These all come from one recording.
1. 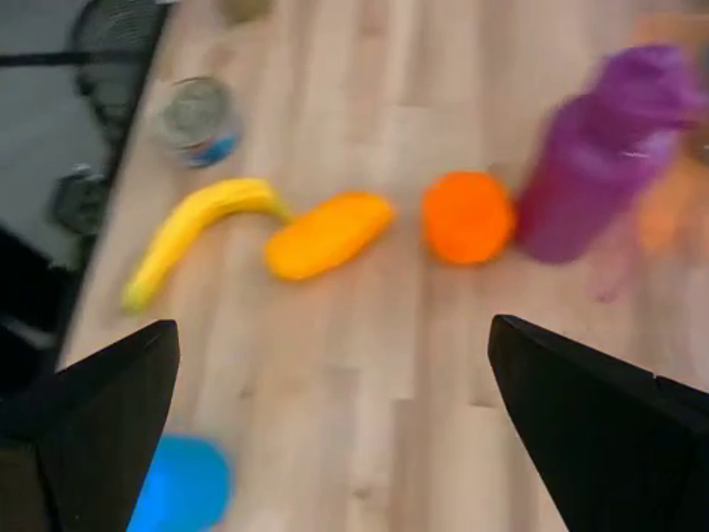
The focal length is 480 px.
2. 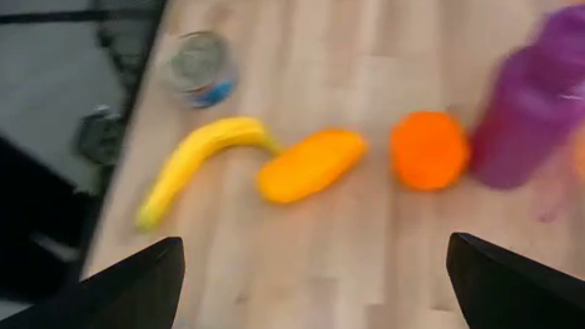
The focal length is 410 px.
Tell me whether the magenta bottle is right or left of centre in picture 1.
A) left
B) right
B
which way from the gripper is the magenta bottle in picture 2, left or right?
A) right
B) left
A
